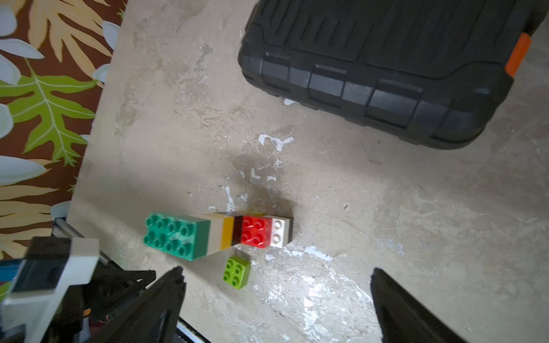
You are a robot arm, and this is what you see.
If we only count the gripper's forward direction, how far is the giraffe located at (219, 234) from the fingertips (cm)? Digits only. 9.0
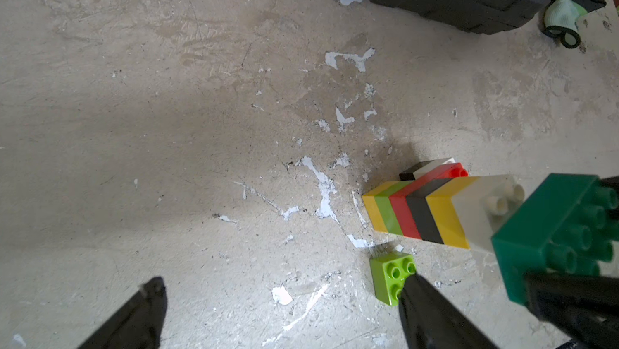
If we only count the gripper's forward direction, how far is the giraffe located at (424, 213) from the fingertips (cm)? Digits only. 8.3
